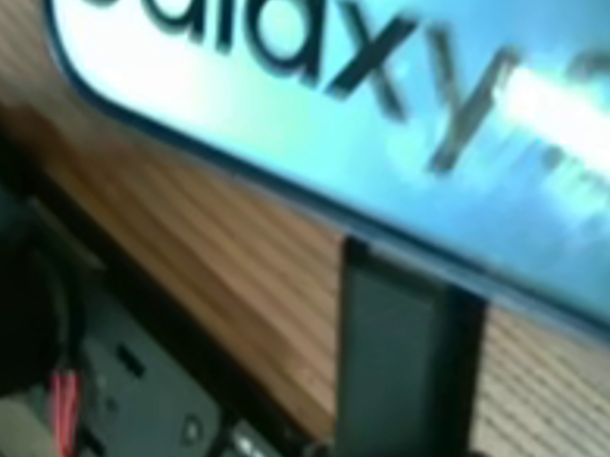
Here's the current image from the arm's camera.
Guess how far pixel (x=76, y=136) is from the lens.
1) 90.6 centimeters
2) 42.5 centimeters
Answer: 2)
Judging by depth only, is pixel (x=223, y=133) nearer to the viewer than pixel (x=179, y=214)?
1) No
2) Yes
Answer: 2)
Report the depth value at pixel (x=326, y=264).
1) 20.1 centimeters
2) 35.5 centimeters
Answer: 2)
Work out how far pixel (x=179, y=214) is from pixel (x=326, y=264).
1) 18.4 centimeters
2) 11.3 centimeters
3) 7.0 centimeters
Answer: 3)
